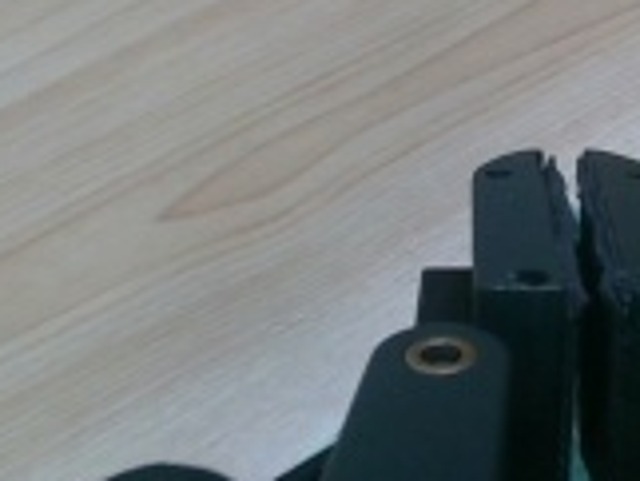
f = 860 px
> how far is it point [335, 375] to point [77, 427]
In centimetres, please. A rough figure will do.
About 5 centimetres.
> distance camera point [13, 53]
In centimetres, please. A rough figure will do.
About 22 centimetres.
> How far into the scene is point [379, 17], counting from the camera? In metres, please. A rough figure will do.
About 0.21 metres.
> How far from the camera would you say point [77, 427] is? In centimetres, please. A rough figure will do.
About 18 centimetres.
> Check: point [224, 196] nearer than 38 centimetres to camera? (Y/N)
Y.
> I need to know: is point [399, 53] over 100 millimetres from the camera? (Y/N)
Y.
